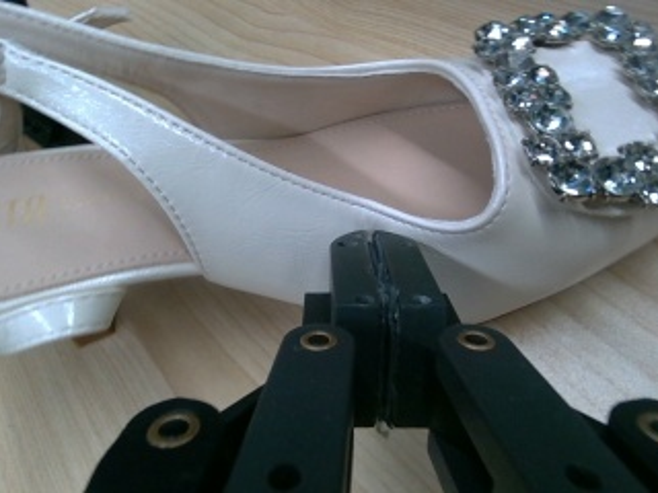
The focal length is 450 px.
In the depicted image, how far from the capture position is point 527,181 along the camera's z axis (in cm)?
9.3

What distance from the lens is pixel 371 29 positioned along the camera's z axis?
0.188m

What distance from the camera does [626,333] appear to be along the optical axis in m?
0.107

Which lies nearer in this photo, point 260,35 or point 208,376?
point 208,376

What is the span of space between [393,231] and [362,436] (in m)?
0.055

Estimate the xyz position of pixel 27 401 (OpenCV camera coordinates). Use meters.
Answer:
(-0.107, 0.055, 0.159)

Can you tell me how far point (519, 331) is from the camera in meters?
0.100

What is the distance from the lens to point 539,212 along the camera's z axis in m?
0.096

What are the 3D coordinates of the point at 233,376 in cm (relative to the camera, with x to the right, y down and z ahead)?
(-2.9, 4.0, 13.6)

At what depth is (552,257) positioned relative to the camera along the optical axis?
0.104 metres

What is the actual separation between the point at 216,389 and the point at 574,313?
0.337 feet

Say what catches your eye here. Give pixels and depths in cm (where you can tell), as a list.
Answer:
- shoe [290,206]: 10.4 cm
- jewelled buckle [609,114]

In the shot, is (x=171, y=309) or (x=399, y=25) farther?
(x=399, y=25)

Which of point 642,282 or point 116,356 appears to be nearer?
point 642,282

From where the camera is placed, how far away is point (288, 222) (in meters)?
0.105

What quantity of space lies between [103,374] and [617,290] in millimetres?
159

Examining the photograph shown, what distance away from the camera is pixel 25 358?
168 millimetres

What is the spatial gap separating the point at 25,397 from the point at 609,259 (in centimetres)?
19.2
